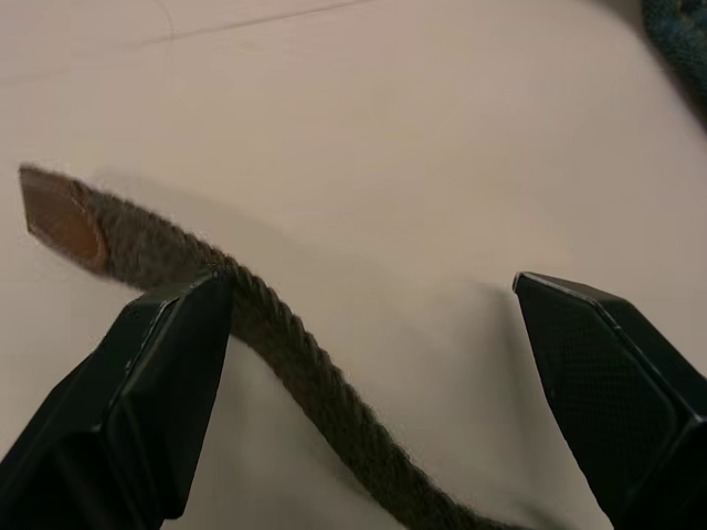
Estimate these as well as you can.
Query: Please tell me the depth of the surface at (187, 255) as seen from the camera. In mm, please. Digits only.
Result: 100
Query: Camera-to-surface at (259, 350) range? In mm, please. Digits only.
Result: 100
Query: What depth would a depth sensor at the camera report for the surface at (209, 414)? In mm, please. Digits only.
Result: 82
